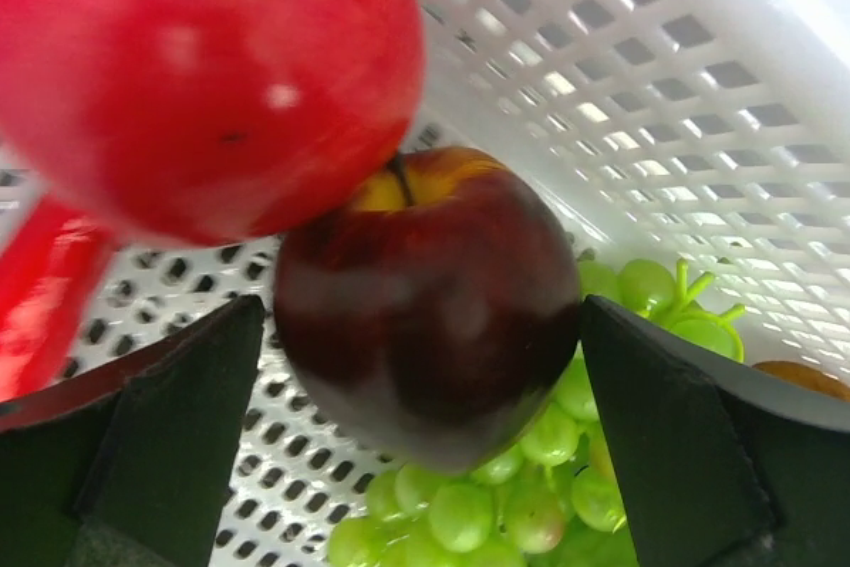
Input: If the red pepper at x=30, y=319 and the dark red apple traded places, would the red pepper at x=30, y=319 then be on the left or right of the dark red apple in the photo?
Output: Right
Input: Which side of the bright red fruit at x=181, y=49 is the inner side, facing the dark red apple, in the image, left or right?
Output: Right
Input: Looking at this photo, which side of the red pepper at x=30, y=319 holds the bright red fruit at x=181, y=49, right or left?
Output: Right
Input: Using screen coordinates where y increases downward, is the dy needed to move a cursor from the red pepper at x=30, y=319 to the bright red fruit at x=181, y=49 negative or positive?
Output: Negative
